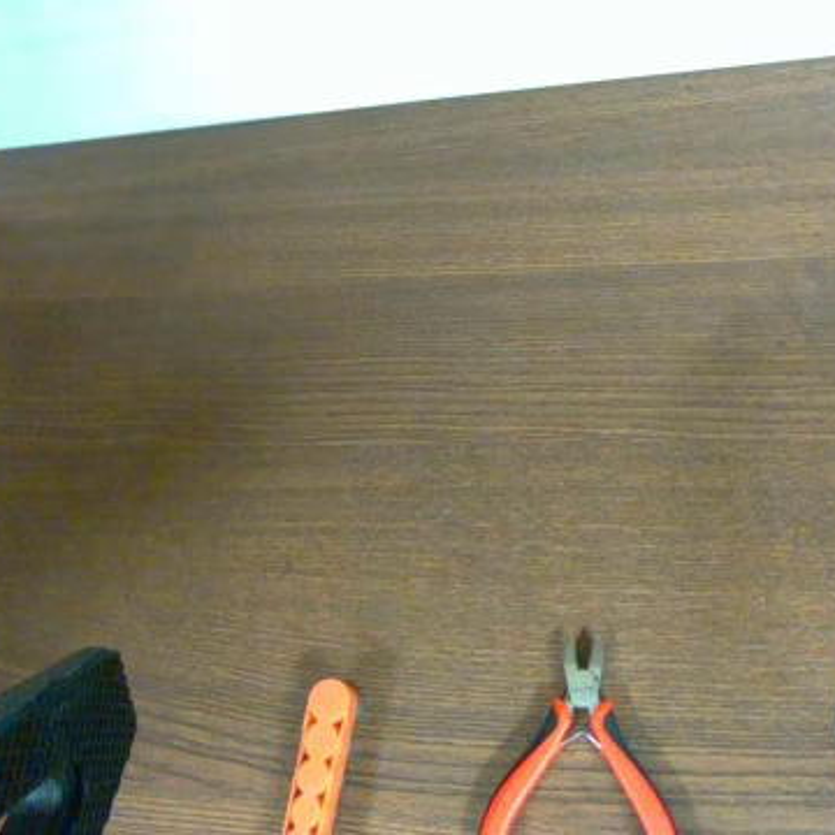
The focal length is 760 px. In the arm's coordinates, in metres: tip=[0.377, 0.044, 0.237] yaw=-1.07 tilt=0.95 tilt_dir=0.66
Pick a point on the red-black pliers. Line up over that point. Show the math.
Red-black pliers: pixel (585, 676)
Going straight down, the gripper lands at: (613, 769)
Gap right in the picture ≈ -0.009 m
Gap up in the picture ≈ 0.037 m
Picture right, in the arm's axes = (cos(yaw), sin(yaw)) = (cos(-1.07), sin(-1.07)) = (0.480, -0.877)
Picture up, in the arm's axes = (-sin(yaw), cos(yaw)) = (0.877, 0.480)
Move = gap right · picture right + gap up · picture up = -0.009 · (0.480, -0.877) + 0.037 · (0.877, 0.480) = (0.028, 0.026) m
Target = tip + move = (0.377, 0.044) + (0.028, 0.026) = (0.405, 0.070) m
Distance to move = √(0.028² + 0.026²) = 0.038 m
Lined up before the move (within 0.02 m)? 0.038 ≥ 0.02, so no
